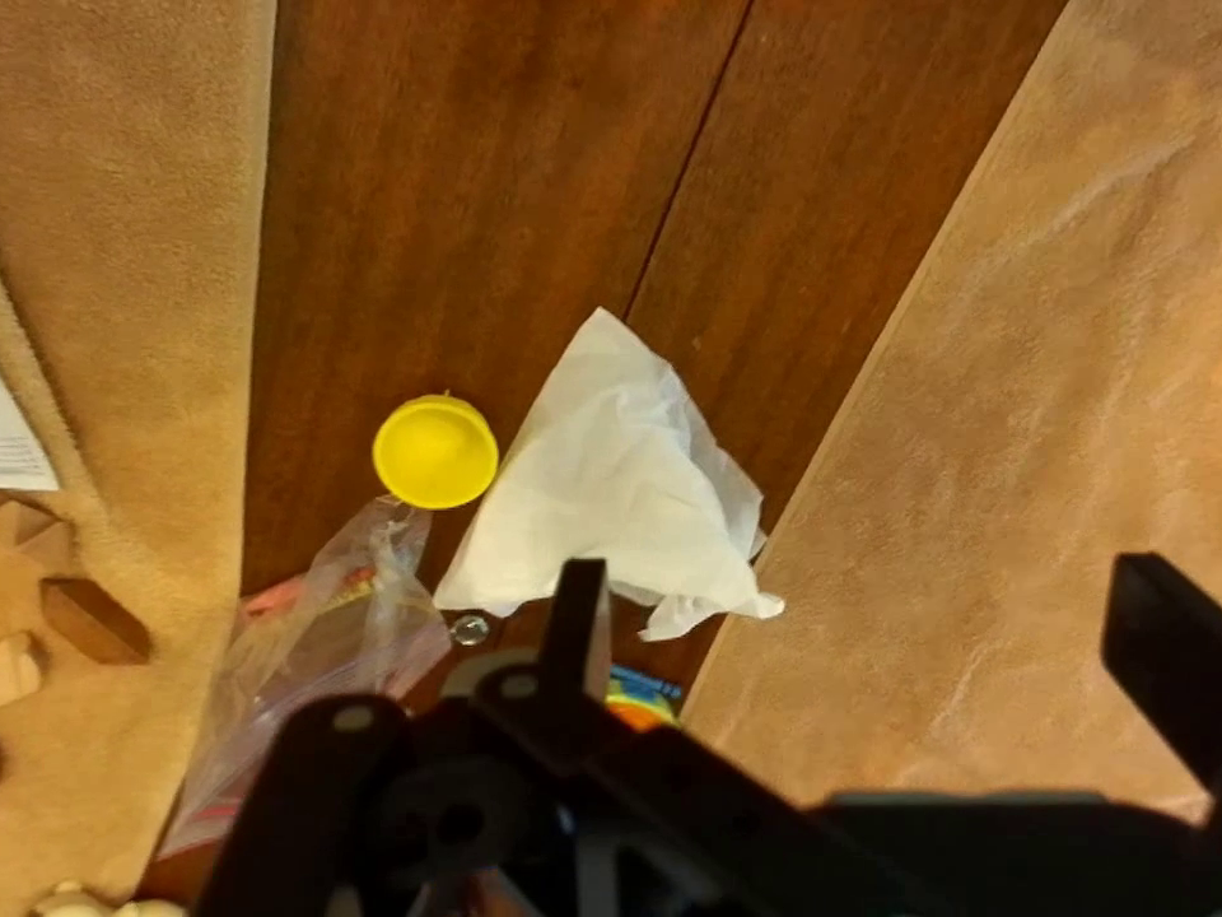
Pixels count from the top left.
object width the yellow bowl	2.4 inches.
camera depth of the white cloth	20.3 inches.
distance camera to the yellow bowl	18.7 inches.
